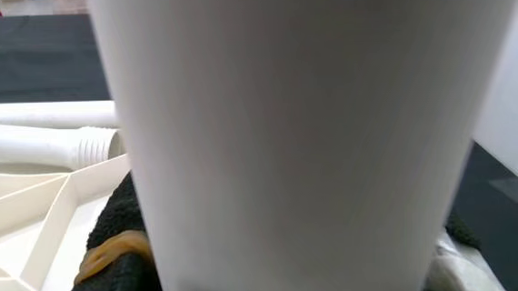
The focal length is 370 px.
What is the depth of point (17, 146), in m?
0.327
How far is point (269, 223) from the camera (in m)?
0.051
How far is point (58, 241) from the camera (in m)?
0.280
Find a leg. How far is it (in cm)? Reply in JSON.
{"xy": [291, 94], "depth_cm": 4.2}
